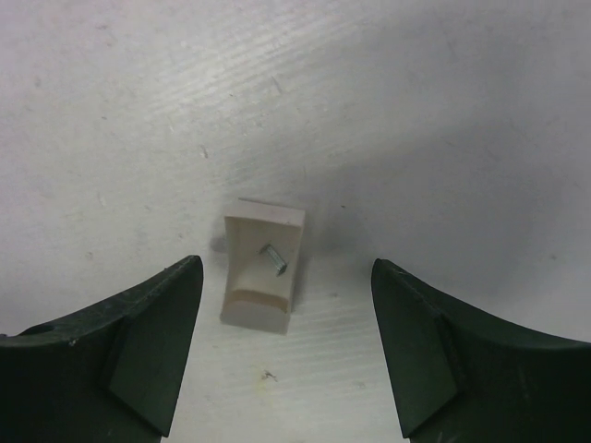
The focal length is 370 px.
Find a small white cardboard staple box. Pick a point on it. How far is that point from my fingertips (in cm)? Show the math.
Where the fingertips would meet: pixel (286, 266), depth ≈ 14.9 cm
Small white cardboard staple box: pixel (259, 291), depth ≈ 16.1 cm
Forward = object depth − fingertip depth = 16.1 − 14.9 = 1.2 cm
Right of the fingertips ≈ -1.2 cm
Down from the fingertips ≈ 1.3 cm
Total distance = √(forward² + right² + down²) = √(1.2² + (-1.2)² + 1.3²) = 2.1 cm
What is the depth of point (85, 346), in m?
0.065
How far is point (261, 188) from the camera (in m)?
0.144
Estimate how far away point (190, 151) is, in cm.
14.3
